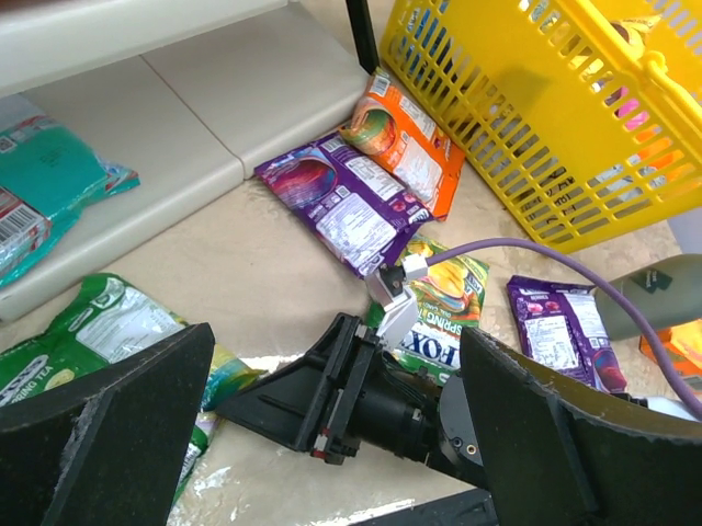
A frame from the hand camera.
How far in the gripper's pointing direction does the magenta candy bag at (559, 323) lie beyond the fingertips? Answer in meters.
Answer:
0.197 meters
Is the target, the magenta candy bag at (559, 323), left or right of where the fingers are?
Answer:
right
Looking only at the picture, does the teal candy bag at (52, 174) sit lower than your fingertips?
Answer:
no
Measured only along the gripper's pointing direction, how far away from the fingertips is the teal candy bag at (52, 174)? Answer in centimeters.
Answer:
18.1 centimeters
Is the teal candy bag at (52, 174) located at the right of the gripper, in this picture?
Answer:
no
